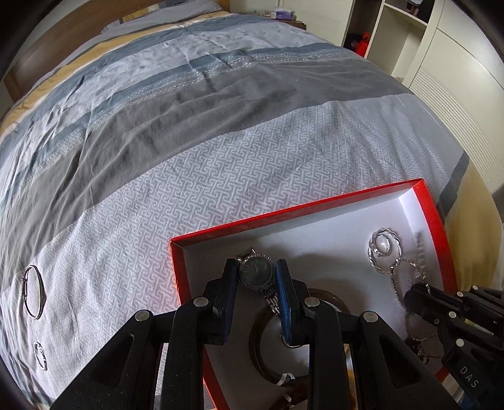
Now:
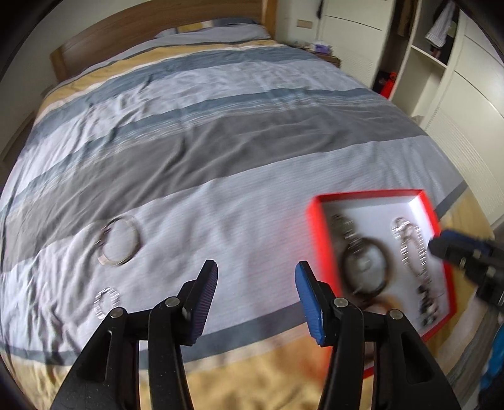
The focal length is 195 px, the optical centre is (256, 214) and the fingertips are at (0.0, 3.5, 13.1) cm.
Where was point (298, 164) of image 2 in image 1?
[191, 160]
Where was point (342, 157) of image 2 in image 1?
[274, 132]
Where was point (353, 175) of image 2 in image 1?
[292, 162]
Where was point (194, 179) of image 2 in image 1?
[72, 212]
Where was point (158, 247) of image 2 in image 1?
[53, 303]
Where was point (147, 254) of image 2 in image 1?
[48, 309]
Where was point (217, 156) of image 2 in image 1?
[98, 171]
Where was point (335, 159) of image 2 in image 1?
[259, 137]
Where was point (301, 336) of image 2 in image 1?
out of view
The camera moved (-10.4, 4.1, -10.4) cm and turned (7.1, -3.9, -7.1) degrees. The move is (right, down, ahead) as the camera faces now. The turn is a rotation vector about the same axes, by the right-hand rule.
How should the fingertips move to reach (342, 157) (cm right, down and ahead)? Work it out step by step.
In image 1: (274, 132)
Lens distortion: too large to triangulate
Estimated depth: about 28.7 cm
Right of the camera: about 14.3 cm
Down from the camera: about -9.4 cm
Offset = (right, down, depth) - fingertips = (14.3, -9.4, 28.7) - (0.0, 3.5, 13.1) = (14.3, -12.9, 15.6) cm
Between the fingers? no
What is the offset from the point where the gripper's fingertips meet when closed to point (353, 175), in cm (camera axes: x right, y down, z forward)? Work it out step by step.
In image 1: (292, 162)
Lens distortion: too large to triangulate
Estimated depth: about 27.0 cm
Right of the camera: about 15.0 cm
Down from the camera: about -6.1 cm
Offset = (right, down, depth) - fingertips = (15.0, -6.1, 27.0) - (0.0, 3.5, 13.1) = (15.0, -9.6, 13.9) cm
Between the fingers? no
